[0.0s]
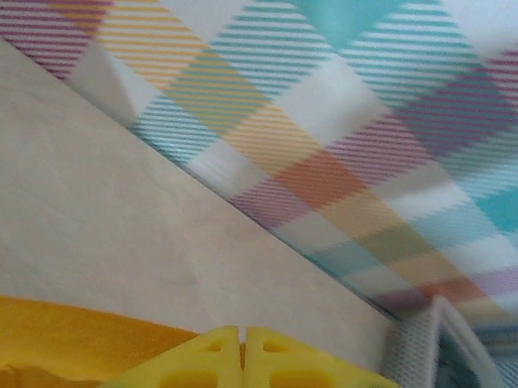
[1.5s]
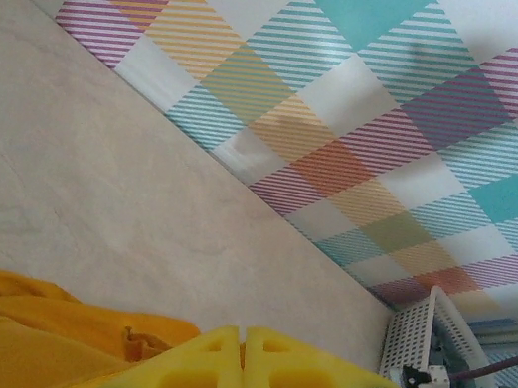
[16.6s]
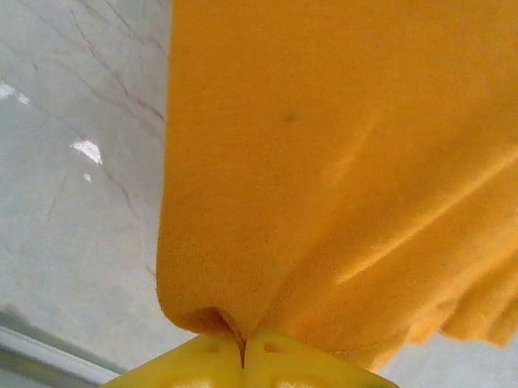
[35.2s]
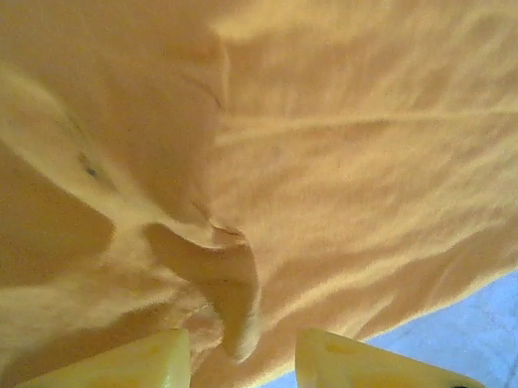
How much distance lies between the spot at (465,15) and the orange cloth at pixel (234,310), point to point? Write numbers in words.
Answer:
five inches
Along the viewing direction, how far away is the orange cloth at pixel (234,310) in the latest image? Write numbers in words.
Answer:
four inches
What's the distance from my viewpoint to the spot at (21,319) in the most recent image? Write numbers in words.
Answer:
three inches
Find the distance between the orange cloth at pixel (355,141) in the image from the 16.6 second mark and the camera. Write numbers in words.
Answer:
five inches
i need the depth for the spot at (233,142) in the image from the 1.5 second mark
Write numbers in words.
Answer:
twenty-two inches
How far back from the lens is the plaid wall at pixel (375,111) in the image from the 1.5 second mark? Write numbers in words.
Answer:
nineteen inches
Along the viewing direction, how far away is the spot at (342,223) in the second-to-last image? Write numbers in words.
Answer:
five inches
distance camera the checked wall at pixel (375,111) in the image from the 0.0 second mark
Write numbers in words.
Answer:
sixteen inches
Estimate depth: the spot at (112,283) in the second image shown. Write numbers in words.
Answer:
sixteen inches
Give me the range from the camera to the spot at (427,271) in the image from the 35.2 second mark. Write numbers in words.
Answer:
seven inches
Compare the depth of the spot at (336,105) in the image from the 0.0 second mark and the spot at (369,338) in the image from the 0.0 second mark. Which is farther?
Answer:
the spot at (369,338) in the image from the 0.0 second mark
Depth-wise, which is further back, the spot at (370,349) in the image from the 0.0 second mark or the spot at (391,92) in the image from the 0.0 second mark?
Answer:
the spot at (370,349) in the image from the 0.0 second mark
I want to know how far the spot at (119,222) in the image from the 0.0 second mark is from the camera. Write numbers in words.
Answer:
seventeen inches
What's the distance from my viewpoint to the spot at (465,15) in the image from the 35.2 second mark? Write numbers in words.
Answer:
five inches
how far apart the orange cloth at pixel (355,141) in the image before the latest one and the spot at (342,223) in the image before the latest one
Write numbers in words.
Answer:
one inch
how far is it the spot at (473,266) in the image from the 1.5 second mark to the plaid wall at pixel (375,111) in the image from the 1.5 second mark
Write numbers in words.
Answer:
fifteen inches
